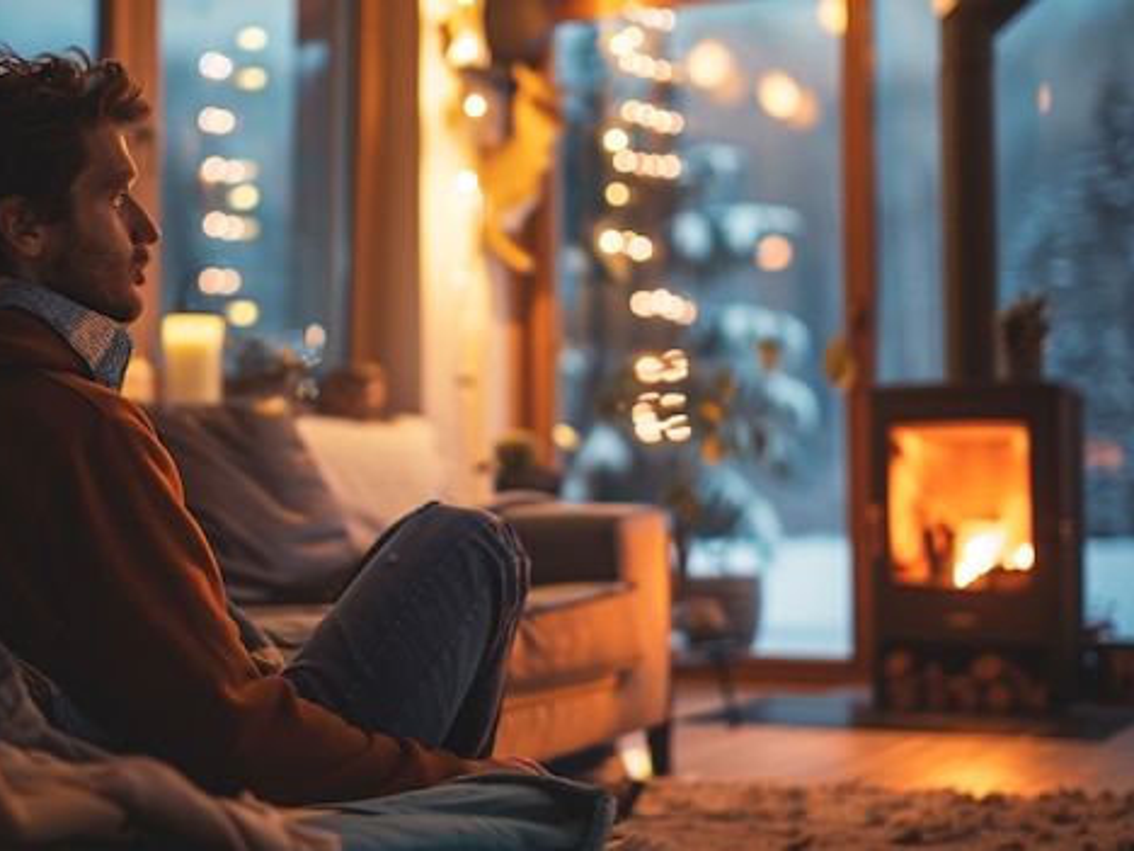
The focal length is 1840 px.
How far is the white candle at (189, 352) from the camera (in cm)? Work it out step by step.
Edge pixels: (192, 312), (192, 404)
Physical size ≈ 20.8 cm
Size in pixels = 404 - 312 = 92 px
Depth = focal length · physical size / size in pixels = 1840 · 20.8 / 92 = 416.0 cm
